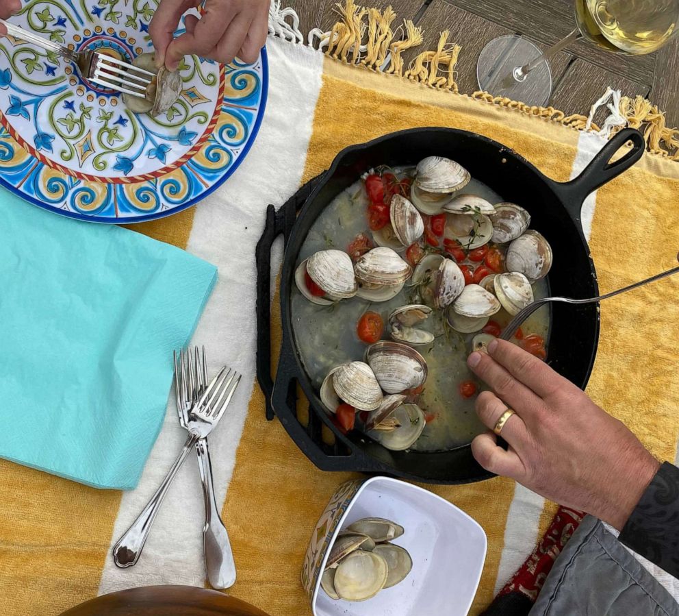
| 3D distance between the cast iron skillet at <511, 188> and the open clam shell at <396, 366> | 0.193 metres |
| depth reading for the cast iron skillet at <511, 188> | 0.860 metres |
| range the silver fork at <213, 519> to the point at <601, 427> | 0.324 metres |
